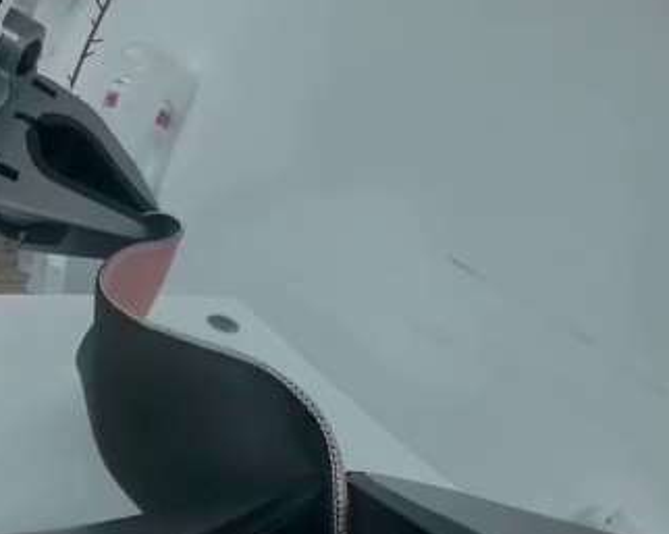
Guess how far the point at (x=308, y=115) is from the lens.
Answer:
30.0 inches
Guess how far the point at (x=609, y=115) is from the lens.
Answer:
17.3 inches
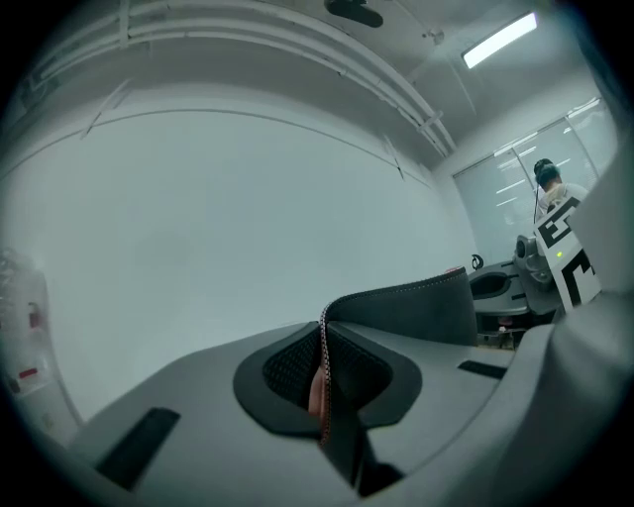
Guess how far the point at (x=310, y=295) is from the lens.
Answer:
20.9 inches
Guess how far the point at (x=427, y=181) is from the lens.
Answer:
63.4 inches
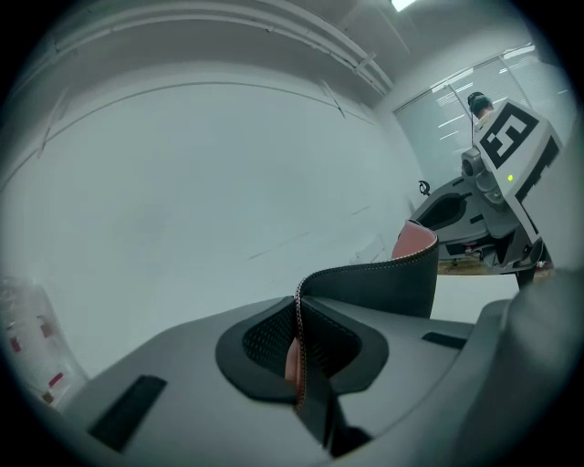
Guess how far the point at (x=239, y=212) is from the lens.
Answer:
19.9 inches
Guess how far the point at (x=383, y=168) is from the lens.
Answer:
49.6 inches
